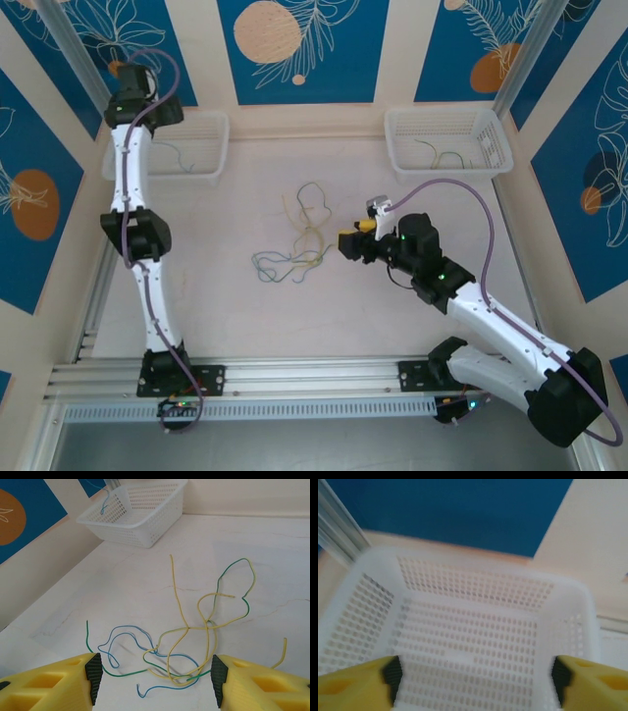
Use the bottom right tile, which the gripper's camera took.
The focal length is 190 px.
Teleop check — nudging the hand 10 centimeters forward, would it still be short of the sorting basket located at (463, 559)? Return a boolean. True
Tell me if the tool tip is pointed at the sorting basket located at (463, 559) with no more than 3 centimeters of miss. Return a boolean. True
